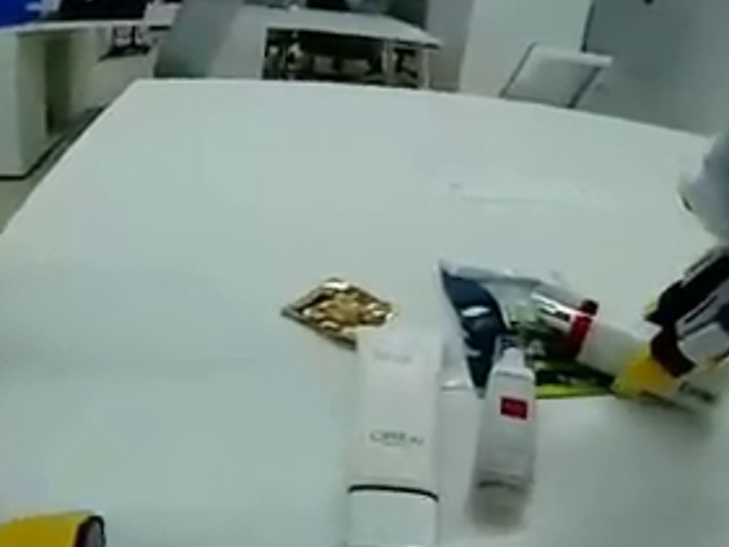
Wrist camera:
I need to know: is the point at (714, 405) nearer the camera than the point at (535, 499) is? No
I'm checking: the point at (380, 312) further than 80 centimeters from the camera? No
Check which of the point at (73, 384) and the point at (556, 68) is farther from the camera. point at (556, 68)
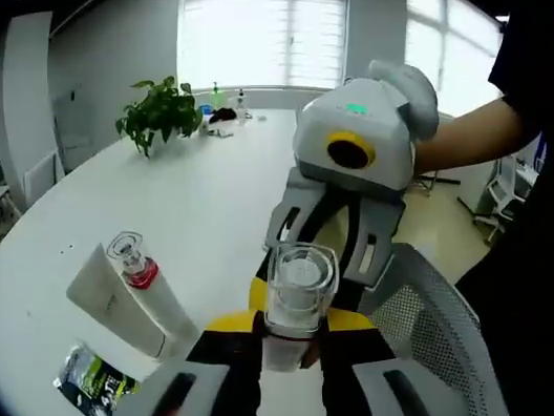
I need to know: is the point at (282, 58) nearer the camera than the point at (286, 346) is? No
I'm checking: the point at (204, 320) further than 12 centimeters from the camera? Yes
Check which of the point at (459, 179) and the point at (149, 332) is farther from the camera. point at (459, 179)
